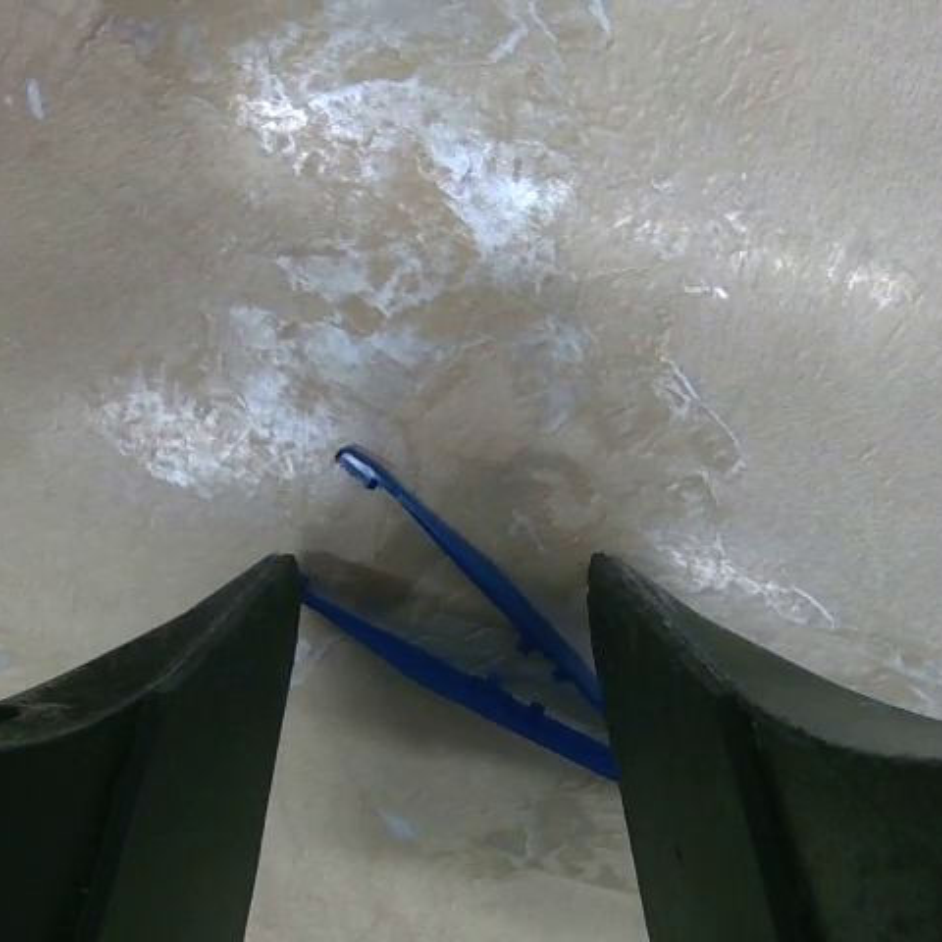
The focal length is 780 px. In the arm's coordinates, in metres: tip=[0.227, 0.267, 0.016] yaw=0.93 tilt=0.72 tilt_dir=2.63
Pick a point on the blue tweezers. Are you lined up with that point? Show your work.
Blue tweezers: pixel (519, 685)
Where the gripper would land if lowered vertically: (444, 568)
Gap right in the image ≈ 0.015 m
Gap up in the image ≈ -0.025 m
Image right, in the arm's axes = (cos(yaw), sin(yaw)) = (cos(0.93), sin(0.93)) = (0.598, 0.802)
Image up, in the arm's axes = (-sin(yaw), cos(yaw)) = (-0.802, 0.598)
Move = gap right × image right + gap up × image up = 0.015 × (0.598, 0.802) + (-0.025) × (-0.802, 0.598) = (0.029, -0.003) m
Target = tip + move = (0.227, 0.267) + (0.029, -0.003) = (0.256, 0.264) m
Length of the move = √(0.029² + (-0.003)²) = 0.029 m
Lined up (within 0.02 m)? 0.029 ≥ 0.02, so no
